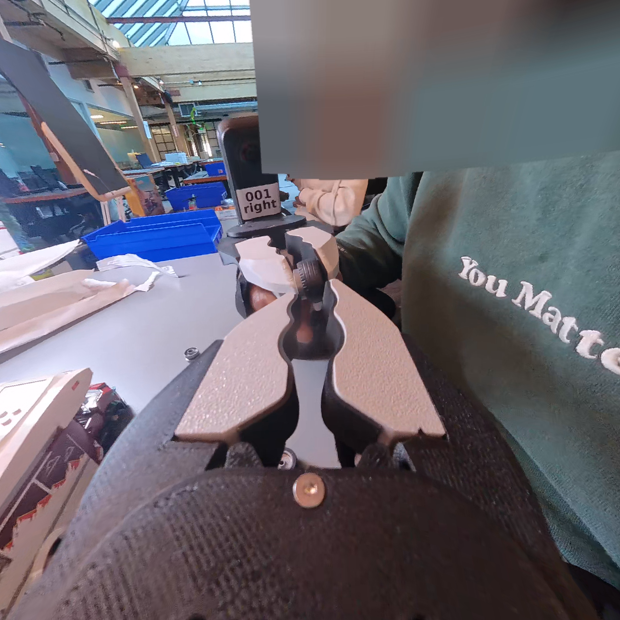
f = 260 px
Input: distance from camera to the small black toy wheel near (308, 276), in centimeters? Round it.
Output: 14 centimeters
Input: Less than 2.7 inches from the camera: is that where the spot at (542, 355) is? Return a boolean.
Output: false
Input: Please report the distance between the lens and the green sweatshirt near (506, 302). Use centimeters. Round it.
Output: 17 centimeters
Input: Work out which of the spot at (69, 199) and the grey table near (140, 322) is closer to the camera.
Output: the grey table near (140, 322)
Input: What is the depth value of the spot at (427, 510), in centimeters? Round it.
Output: 5 centimeters
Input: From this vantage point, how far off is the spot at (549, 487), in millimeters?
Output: 153 millimeters
